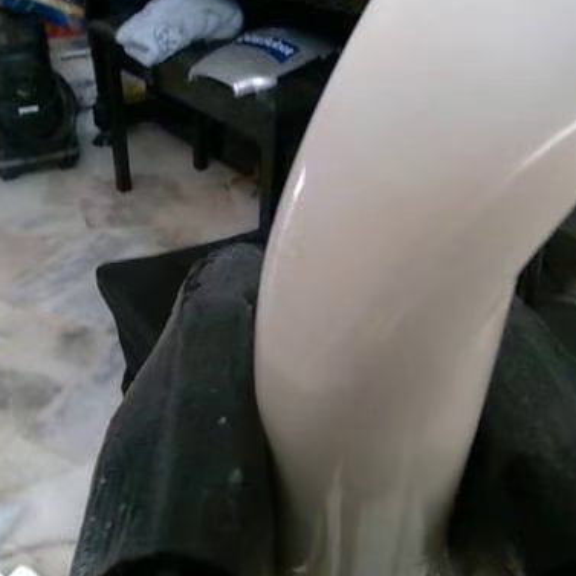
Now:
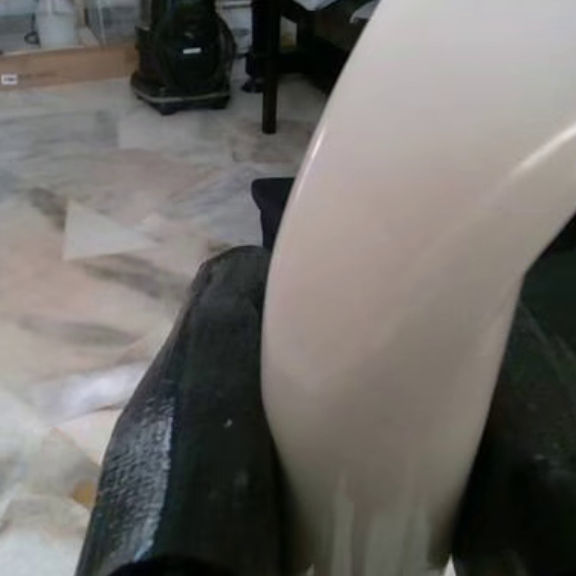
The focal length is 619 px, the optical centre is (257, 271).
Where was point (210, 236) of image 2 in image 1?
[64, 320]
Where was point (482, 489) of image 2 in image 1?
on the gripper
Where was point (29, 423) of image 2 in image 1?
out of view
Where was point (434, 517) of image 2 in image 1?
on the gripper
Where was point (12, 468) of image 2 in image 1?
out of view
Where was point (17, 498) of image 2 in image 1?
out of view
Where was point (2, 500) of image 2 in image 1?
out of view
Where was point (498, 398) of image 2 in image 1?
on the gripper
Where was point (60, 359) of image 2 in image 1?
out of view
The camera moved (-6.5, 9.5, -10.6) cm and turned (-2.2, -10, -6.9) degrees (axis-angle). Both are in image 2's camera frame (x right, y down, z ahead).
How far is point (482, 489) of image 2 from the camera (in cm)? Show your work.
In image 1: it moves with the camera, so can't triangulate
Depth by eye ≈ 5.9 cm
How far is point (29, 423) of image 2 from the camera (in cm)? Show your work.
In image 1: out of view, so can't triangulate
Depth by eye ≈ 94.1 cm
